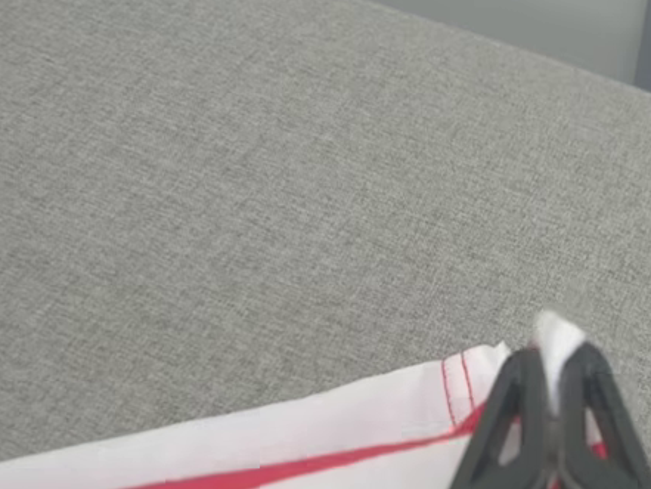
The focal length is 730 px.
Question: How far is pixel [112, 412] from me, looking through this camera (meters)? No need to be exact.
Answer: 0.22 meters

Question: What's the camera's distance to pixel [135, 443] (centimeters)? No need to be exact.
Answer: 20 centimeters

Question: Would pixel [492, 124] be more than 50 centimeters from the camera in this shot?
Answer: no

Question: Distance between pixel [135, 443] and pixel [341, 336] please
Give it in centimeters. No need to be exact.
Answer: 6 centimeters

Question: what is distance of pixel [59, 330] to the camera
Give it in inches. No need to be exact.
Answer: 9 inches

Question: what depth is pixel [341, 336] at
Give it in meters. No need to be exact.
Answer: 0.22 meters

